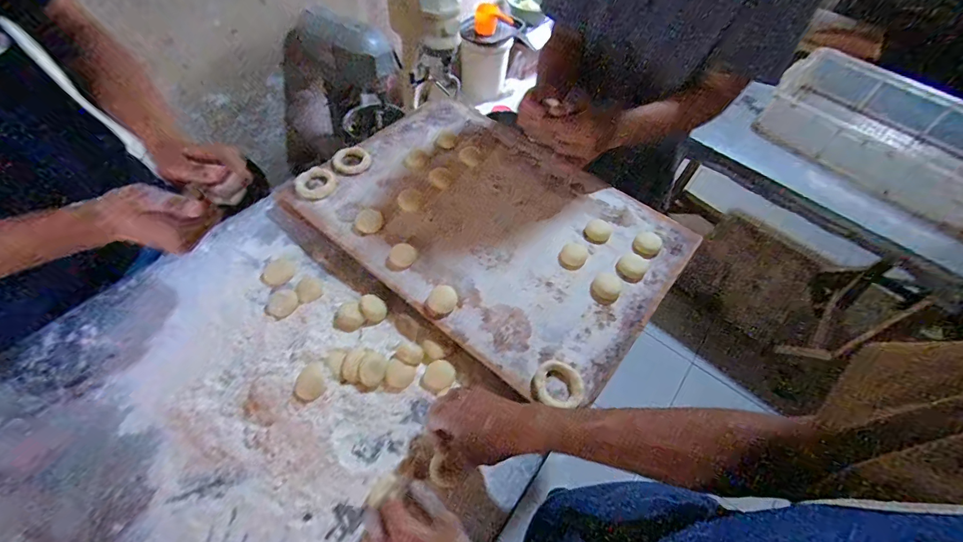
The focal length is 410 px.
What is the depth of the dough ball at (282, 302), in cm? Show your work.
Edge pixels: (267, 303), (299, 303)
Actual size ≈ 4.8 cm
Size in the image = 299 - 267 = 32 px
Depth = focal length × actual size / size in the image = 410 × 4.8 / 32 = 61.5 cm
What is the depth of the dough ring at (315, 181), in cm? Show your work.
Edge pixels: (293, 183), (337, 183)
Actual size ≈ 7.6 cm
Size in the image = 337 - 293 = 44 px
Depth = focal length × actual size / size in the image = 410 × 7.6 / 44 = 70.8 cm
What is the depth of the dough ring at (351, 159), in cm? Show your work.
Edge pixels: (330, 160), (371, 160)
Actual size ≈ 7.5 cm
Size in the image = 371 - 330 = 41 px
Depth = focal length × actual size / size in the image = 410 × 7.5 / 41 = 75.0 cm
